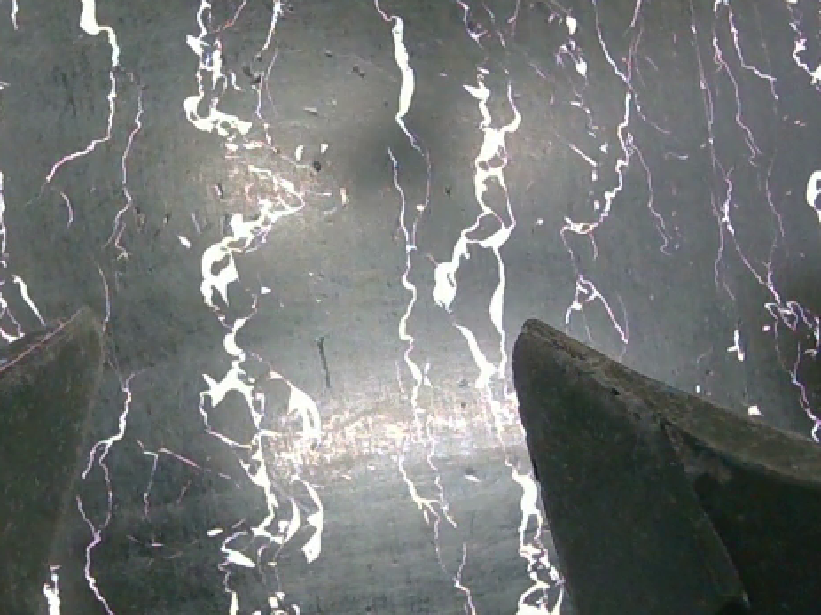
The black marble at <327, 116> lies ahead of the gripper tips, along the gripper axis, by 171 mm.
